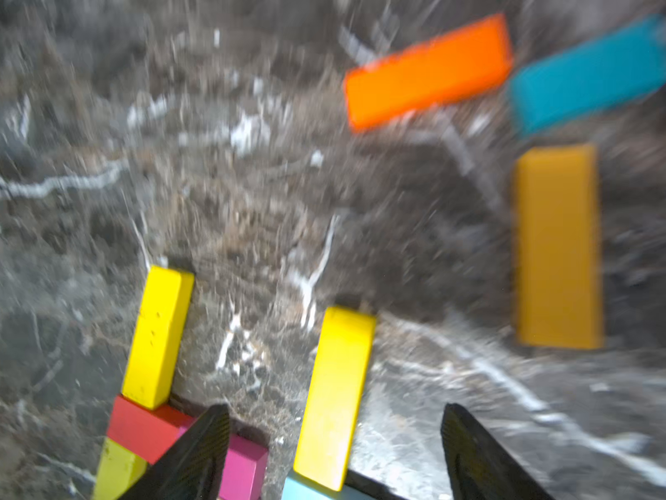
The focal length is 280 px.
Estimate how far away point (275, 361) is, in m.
0.19
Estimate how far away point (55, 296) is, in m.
0.25
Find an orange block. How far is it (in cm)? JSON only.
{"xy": [427, 71], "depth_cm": 16.3}
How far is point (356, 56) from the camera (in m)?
0.19
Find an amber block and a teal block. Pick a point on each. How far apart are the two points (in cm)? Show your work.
Amber block: at (557, 247), depth ≈ 13.8 cm
Teal block: at (591, 73), depth ≈ 13.9 cm
Difference in the image plane ≈ 8.3 cm
Depth difference = 13.9 - 13.8 = 0.1 cm
Distance = √(difference in the image plane² + depth difference²) = √(8.3² + 0.1²) = 8.3 cm
